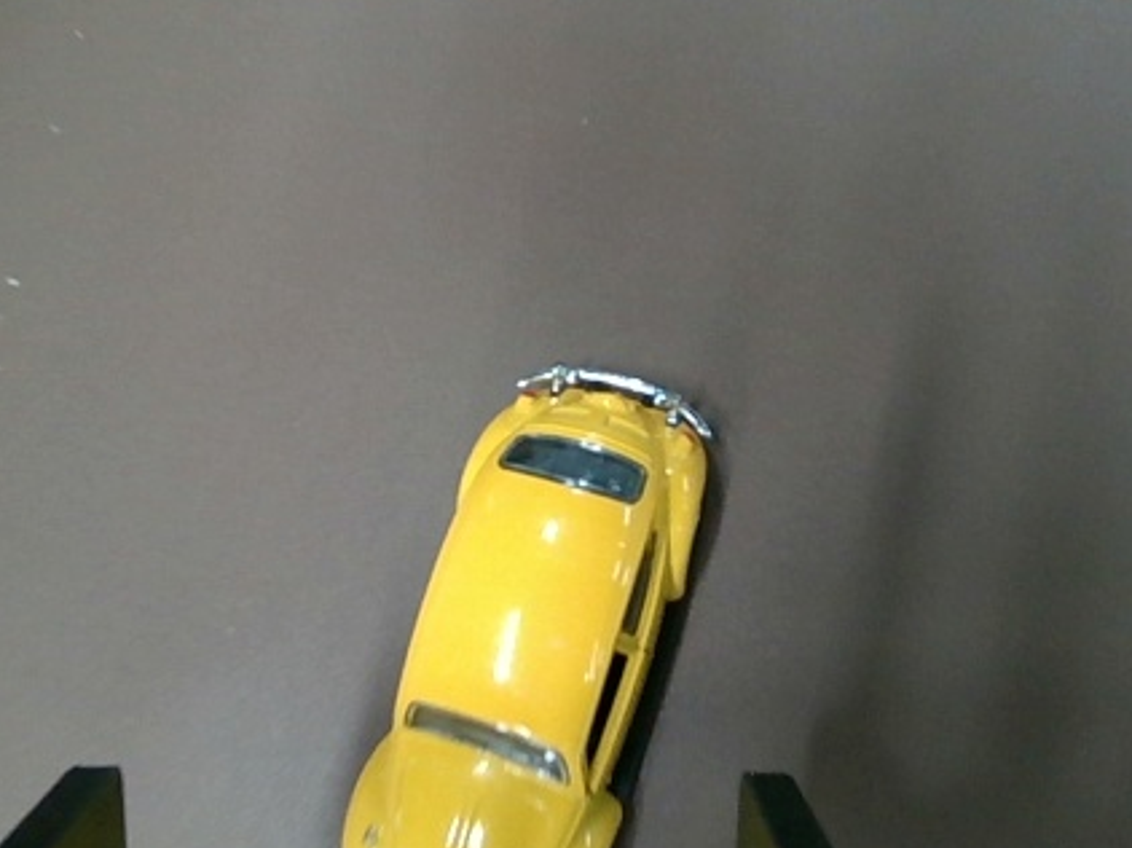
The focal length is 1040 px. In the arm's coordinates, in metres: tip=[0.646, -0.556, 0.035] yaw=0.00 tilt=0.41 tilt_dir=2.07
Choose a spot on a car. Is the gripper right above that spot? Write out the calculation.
Car: pixel (532, 672)
Where the gripper would land: (445, 790)
Gap right in the picture ~ 0.015 m
Gap up in the picture ~ 0.018 m
Picture right, in the arm's axes = (cos(yaw), sin(yaw)) = (cos(0.00), sin(0.00)) = (1.000, 0.000)
Picture up, in the arm's axes = (-sin(yaw), cos(yaw)) = (0.000, 1.000)
Move = gap right * picture right + gap up * picture up = 0.015 * (1.000, 0.000) + 0.018 * (0.000, 1.000) = (0.015, 0.018) m
Goal = tip + move = (0.646, -0.556) + (0.015, 0.018) = (0.661, -0.538) m
Length of the move = sqrt(0.015**2 + 0.018**2) = 0.023 m
Lined up (within 0.02 m)? 0.023 >= 0.02, so no
